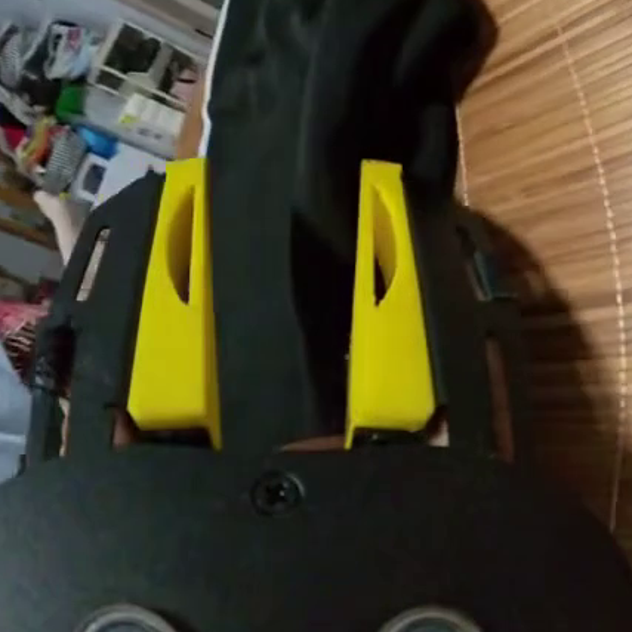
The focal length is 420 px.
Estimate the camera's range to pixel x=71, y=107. Maybe 2.05 m.
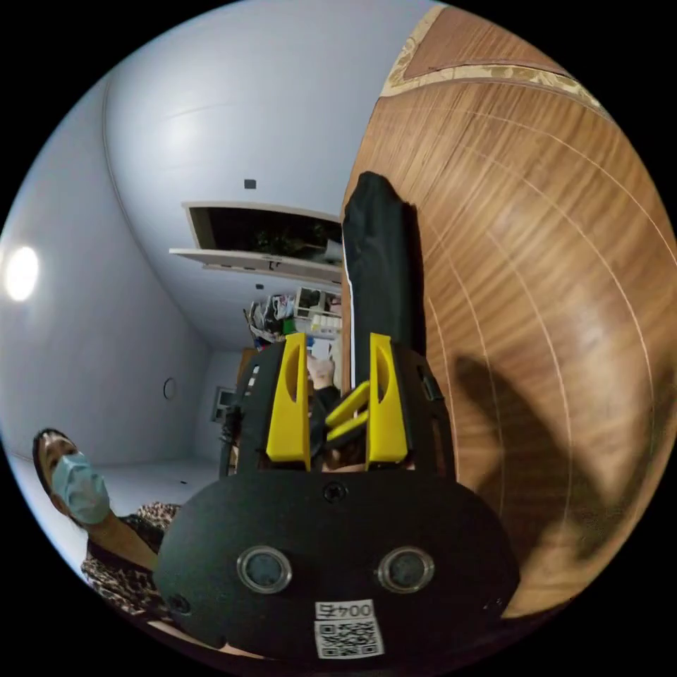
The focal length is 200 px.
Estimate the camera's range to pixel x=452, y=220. Maybe 0.22 m.
